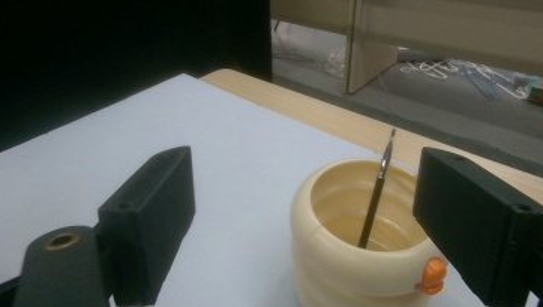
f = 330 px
viewer distance to the thin dark pen @ (377,192): 0.21 m
d_depth(the spot at (183,96), the small orange knob @ (431,274)): 0.35 m
lens-to-cream holder @ (354,264) distance: 0.18 m
the spot at (248,68) z distance from camera: 1.48 m
camera-nearest of the spot at (56,157) and the spot at (146,111): The spot at (56,157)
the spot at (182,279) distance from lens: 0.28 m
